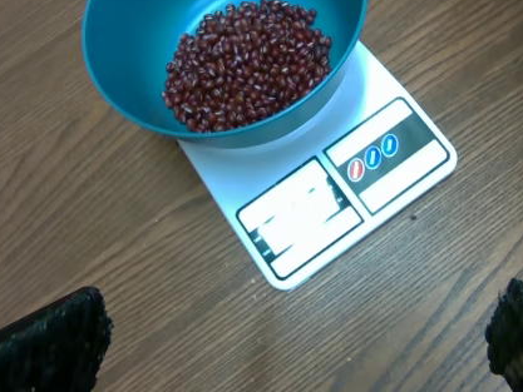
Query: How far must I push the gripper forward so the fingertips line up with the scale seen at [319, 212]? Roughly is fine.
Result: About 0.16 metres.
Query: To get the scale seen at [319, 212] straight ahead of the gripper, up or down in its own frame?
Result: Down.
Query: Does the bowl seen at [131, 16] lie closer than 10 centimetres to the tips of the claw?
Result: Nope.
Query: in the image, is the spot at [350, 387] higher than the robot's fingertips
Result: Nope.
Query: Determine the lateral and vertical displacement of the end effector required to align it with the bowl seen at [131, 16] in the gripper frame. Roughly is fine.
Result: Left by 0.12 metres, up by 0.04 metres.
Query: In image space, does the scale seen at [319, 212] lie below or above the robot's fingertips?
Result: Above.
